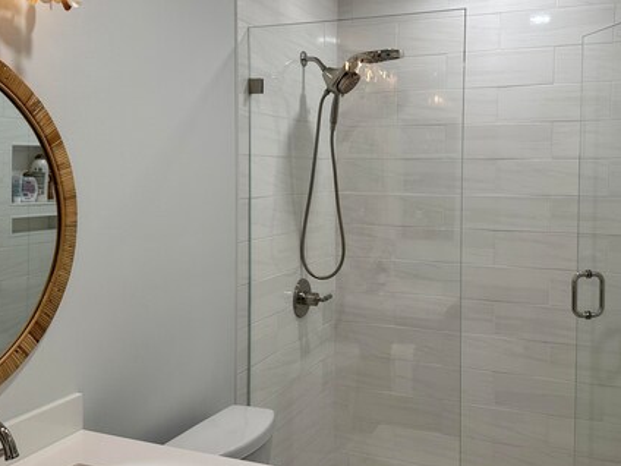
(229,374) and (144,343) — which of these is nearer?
(144,343)

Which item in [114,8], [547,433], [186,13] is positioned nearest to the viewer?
[114,8]

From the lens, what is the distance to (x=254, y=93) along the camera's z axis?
2.40 metres

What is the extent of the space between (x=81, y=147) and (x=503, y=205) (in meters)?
1.89

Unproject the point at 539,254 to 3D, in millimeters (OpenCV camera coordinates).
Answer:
(1016, 94, 2840)

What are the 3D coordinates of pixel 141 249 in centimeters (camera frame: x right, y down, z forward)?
(-49, 5, 193)

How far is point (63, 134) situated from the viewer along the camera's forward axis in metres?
1.64

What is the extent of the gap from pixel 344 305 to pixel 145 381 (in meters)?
0.75

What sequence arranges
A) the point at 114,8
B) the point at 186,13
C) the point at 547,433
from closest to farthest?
the point at 114,8 < the point at 186,13 < the point at 547,433

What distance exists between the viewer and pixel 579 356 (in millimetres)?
2503

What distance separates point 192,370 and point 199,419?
0.19 m

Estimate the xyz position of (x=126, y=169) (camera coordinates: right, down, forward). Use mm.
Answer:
(-519, -182, 1859)

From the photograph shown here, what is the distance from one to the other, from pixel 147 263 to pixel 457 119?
3.62 feet

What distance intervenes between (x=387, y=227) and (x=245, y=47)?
0.85 meters

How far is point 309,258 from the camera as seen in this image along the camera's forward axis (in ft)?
7.90

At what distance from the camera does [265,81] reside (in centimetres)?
238

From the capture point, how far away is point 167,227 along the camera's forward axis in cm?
204

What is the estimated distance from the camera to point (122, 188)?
1.84 meters

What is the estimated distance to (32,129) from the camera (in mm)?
1547

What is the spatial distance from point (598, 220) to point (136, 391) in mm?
1693

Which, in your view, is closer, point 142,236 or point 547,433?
point 142,236

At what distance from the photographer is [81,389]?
174 cm
